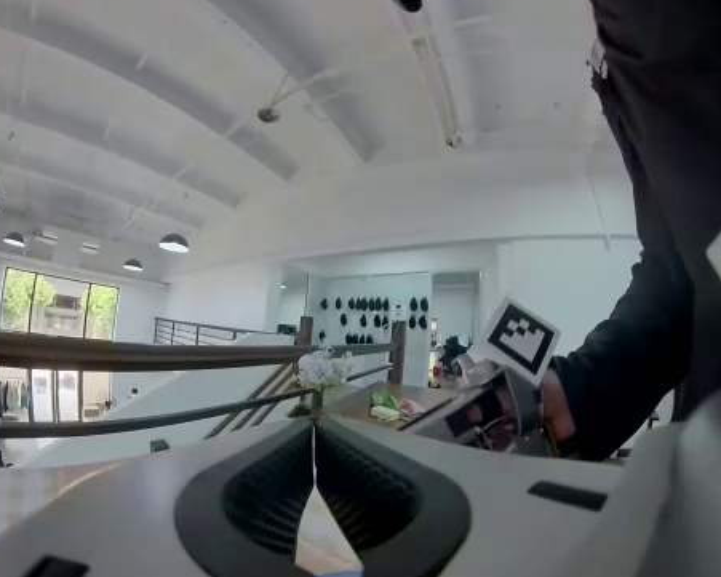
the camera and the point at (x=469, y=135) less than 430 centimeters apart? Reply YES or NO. YES
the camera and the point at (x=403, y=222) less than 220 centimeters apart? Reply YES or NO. NO
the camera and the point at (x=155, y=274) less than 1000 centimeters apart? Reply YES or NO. YES
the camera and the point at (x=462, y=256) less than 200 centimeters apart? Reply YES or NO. NO
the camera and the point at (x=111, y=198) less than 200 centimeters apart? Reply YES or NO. NO
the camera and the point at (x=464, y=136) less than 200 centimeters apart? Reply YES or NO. NO
